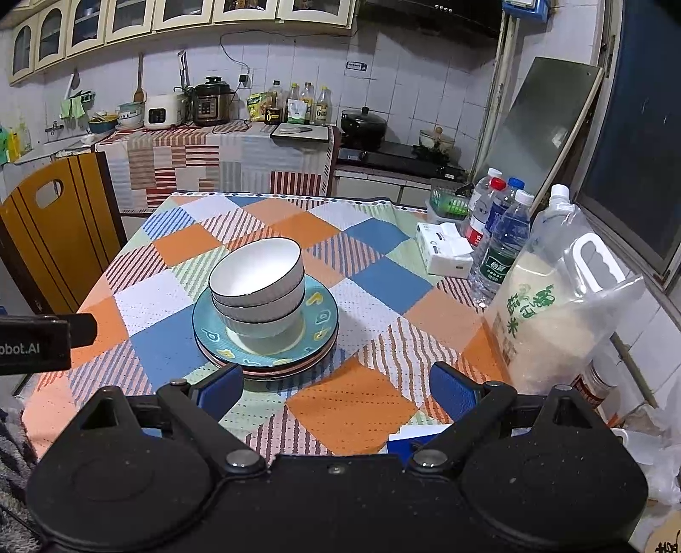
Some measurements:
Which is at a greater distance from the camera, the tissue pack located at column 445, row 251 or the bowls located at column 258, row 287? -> The tissue pack lies farther out.
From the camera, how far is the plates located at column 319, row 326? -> Maybe 44 centimetres.
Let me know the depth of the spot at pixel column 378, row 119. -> The depth is 157 centimetres.
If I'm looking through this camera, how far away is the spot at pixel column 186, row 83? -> Around 144 centimetres.
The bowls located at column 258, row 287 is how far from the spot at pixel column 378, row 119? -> That's roughly 160 centimetres.
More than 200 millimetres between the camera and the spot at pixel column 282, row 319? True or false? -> true
